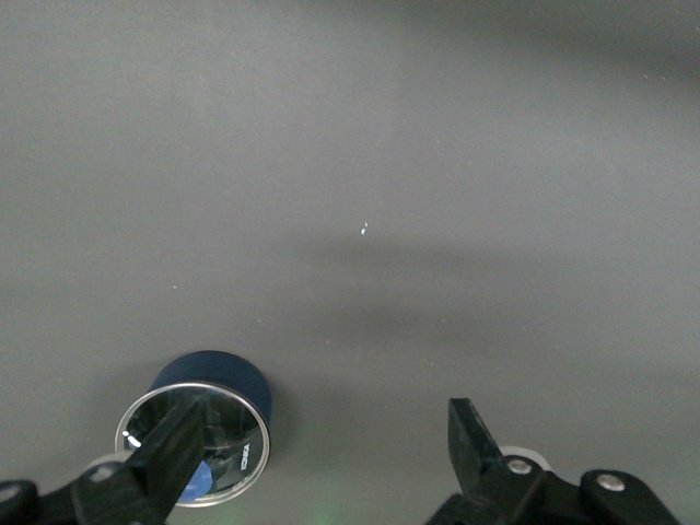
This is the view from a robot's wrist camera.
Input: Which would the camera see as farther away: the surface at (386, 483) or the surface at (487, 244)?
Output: the surface at (386, 483)
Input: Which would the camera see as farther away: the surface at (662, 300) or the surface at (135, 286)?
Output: the surface at (662, 300)
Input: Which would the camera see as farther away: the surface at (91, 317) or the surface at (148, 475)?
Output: the surface at (91, 317)
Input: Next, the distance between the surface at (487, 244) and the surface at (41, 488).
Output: ~27.1 in
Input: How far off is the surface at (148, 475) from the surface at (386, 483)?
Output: ~23.5 in
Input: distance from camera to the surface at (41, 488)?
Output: ~22.8 in
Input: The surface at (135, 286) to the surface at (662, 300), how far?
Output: ~27.7 in
